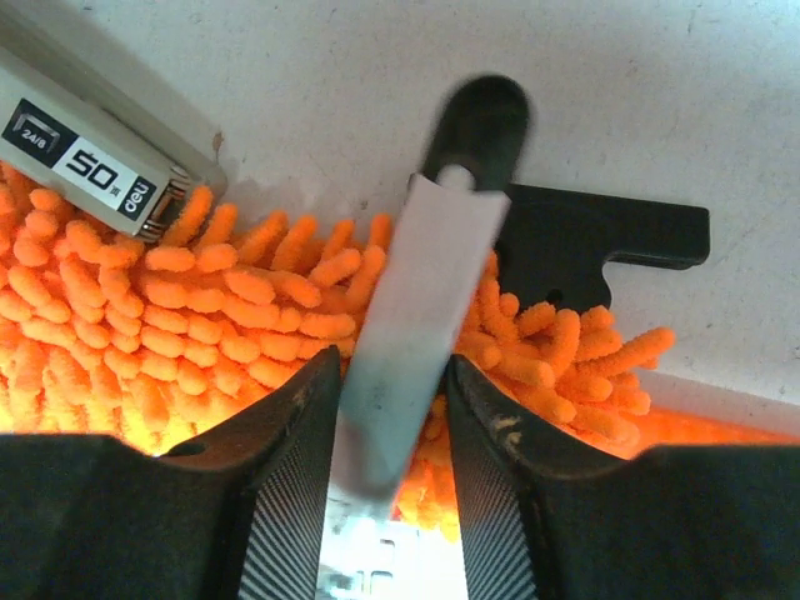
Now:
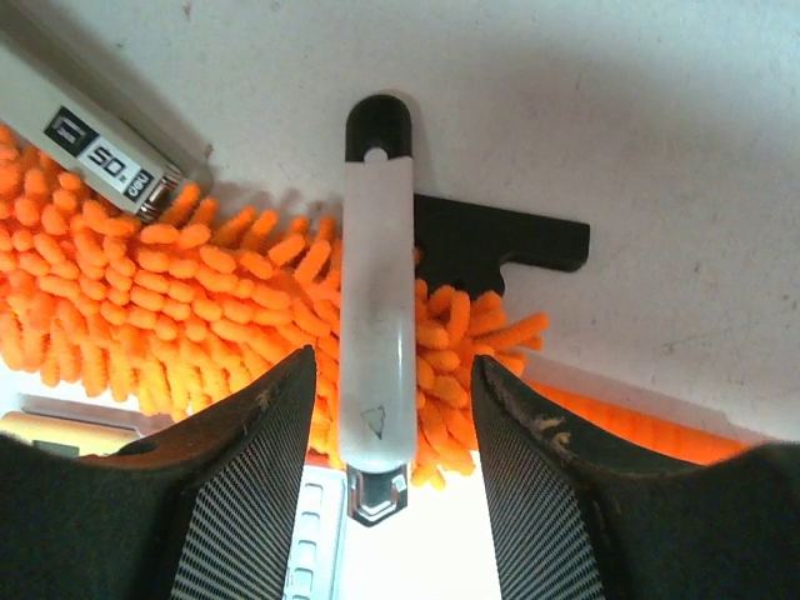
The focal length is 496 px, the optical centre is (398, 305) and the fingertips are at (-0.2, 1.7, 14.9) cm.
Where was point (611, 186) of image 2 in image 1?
[732, 157]
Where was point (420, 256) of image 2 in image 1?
[502, 262]
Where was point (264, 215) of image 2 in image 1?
[298, 222]
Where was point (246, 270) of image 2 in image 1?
[288, 298]
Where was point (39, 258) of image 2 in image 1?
[18, 298]
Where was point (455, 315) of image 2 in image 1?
[562, 342]
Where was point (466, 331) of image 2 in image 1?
[574, 360]
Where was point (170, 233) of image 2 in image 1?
[185, 259]
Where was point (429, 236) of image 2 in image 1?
[511, 237]
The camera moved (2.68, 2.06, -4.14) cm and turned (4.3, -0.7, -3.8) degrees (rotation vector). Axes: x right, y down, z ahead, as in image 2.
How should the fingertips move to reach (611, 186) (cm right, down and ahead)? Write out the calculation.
In image 1: (732, 157)
Lens distortion: small
Corrected for the turn = (732, 157) rotated by (-4.3, 0.7, 3.8) degrees = (743, 218)
Parallax in x = 743 − 611 = 132 px
Pixels from centre = 743 − 398 = 345 px
Depth = (focal length × move right − pixels from centre × move ahead) ÷ parallax = (496 × 2.68 − 345 × (-4.14)) ÷ 132 = (1329.28 − (-1428.3)) ÷ 132 = 2757.58 ÷ 132 = 20.9 cm
Right of the camera = (x − centre x) × depth ÷ focal length = (611 − 398) × 20.9 ÷ 496 = 9.0 cm
Down from the camera = (y − centre y) × depth ÷ focal length = (186 − 305) × 20.9 ÷ 496 = -5.0 cm
Offset = (right, down, depth) − fingertips = (9.0, -5.0, 20.9) − (-0.2, 1.7, 14.9) = (9.2, -6.7, 6.0) cm
Is that point where the fingertips would close? no
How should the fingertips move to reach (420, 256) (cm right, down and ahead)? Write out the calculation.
In image 1: (502, 262)
Lens distortion: small
Corrected for the turn = (502, 262) rotated by (-4.3, 0.7, 3.8) degrees = (509, 306)
Parallax in x = 509 − 420 = 89 px
Pixels from centre = 509 − 398 = 111 px
Depth = (focal length × move right − pixels from centre × move ahead) ÷ parallax = (496 × 2.68 − 111 × (-4.14)) ÷ 89 = (1329.28 − (-459.54)) ÷ 89 = 1788.82 ÷ 89 = 20.1 cm
Right of the camera = (x − centre x) × depth ÷ focal length = (420 − 398) × 20.1 ÷ 496 = 0.9 cm
Down from the camera = (y − centre y) × depth ÷ focal length = (256 − 305) × 20.1 ÷ 496 = -2.0 cm
Offset = (right, down, depth) − fingertips = (0.9, -2.0, 20.1) − (-0.2, 1.7, 14.9) = (1.1, -3.7, 5.2) cm
Is that point where the fingertips would close? no
